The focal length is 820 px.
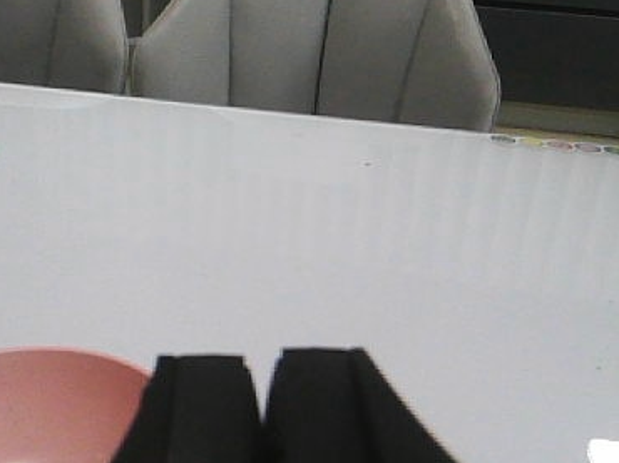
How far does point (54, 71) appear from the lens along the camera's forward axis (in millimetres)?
1134

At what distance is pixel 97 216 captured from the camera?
0.611 meters

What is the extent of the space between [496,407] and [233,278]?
0.187m

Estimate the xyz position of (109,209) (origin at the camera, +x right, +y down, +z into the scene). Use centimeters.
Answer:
(-15.4, -1.7, 62.5)

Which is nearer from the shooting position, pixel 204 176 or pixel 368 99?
pixel 204 176

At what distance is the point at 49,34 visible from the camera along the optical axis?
1.136m

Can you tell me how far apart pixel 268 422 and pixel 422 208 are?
59.6 centimetres

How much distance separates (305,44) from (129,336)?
767 millimetres

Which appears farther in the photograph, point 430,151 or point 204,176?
point 430,151

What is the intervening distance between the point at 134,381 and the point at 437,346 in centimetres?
20.9

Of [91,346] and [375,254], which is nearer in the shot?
[91,346]

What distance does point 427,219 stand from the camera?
2.195 feet

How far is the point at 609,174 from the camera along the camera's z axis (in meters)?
0.802

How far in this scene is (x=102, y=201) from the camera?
636 mm

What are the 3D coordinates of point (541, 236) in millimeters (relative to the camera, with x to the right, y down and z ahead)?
(179, 3, 661)

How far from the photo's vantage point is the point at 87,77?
108.9cm

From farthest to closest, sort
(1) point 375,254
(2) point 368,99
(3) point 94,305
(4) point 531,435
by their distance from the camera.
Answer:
(2) point 368,99 > (1) point 375,254 > (3) point 94,305 > (4) point 531,435

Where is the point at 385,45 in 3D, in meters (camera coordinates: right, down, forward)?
(0.104, -0.254, 1.125)

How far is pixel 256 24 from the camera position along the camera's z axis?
1.142m

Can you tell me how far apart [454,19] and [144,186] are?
0.563 metres

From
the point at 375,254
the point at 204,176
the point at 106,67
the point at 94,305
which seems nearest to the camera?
the point at 94,305

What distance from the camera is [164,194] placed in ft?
2.169

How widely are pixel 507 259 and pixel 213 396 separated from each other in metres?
0.540
